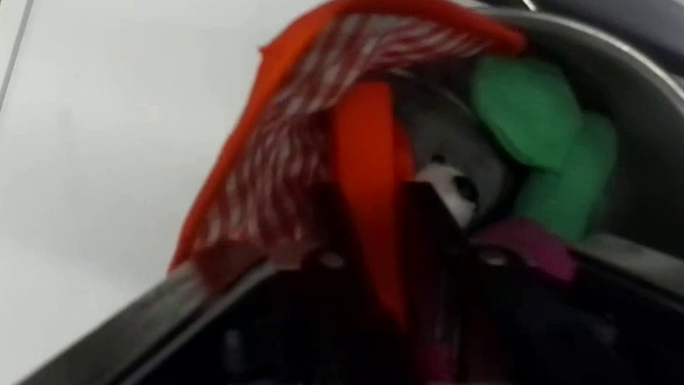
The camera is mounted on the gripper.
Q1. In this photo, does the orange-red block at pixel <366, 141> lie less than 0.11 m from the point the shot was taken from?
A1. No.

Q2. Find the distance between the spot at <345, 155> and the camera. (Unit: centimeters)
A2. About 16.9 cm.

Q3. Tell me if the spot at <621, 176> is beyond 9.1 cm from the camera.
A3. Yes.

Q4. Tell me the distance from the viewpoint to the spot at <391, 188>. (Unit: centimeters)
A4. About 16.6 cm.

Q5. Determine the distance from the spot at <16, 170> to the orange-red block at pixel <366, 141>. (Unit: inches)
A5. About 5.2 in.

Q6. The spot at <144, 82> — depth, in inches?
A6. About 8.8 in.

